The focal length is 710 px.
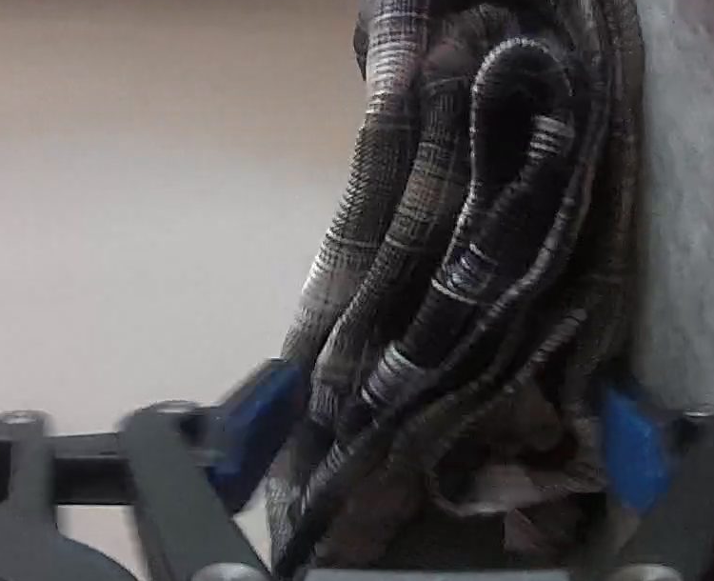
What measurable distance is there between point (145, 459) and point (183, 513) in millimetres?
15

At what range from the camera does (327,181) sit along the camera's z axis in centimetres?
120.7

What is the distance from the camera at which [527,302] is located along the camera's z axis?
4.72 inches

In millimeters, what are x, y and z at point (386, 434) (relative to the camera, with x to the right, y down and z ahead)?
(5, 26, 129)

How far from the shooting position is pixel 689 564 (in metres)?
0.060

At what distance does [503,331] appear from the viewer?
4.77 inches

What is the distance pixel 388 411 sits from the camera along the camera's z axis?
4.97 inches

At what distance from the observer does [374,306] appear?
0.130m

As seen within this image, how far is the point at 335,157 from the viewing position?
1.224 metres

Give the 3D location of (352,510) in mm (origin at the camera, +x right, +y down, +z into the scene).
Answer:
(-1, 43, 135)

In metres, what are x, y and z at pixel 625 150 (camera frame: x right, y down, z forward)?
(0.048, -0.025, 0.120)

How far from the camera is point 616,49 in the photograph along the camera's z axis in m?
0.121

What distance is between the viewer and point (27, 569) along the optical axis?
0.199 ft
